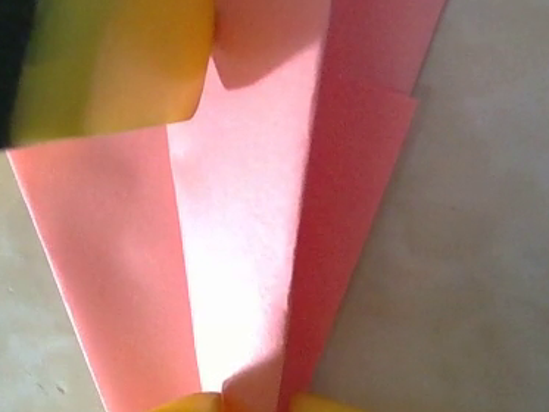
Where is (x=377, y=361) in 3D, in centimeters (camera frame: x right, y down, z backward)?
(1.6, 2.4, -9.1)

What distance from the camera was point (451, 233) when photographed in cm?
8.7

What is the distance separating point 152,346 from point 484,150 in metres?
0.064

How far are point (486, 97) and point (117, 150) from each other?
0.061 metres

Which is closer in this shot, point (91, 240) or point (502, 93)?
point (502, 93)

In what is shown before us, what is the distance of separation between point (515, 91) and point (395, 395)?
1.91 inches

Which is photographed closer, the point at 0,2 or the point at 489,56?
the point at 0,2

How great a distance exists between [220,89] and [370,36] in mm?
25

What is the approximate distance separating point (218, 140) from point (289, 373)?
39mm

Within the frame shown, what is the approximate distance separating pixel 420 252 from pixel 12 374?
3.19 inches

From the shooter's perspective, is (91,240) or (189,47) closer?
(189,47)

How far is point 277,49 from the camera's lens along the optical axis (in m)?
0.089

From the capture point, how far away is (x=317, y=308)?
9.2 cm

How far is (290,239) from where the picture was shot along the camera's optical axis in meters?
0.091

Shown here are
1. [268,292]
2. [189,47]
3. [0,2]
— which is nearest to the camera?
[0,2]

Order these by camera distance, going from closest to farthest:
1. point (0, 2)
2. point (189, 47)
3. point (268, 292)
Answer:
point (0, 2) < point (189, 47) < point (268, 292)

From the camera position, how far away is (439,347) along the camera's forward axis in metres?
0.088

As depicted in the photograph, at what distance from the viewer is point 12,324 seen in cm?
11.1

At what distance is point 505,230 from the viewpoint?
0.085m

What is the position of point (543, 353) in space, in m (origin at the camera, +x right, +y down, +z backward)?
(0.039, 0.021, -0.084)

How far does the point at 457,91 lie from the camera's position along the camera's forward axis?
8.6 centimetres

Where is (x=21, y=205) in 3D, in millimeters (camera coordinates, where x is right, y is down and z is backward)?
(-48, 0, -109)

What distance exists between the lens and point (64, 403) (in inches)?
4.25
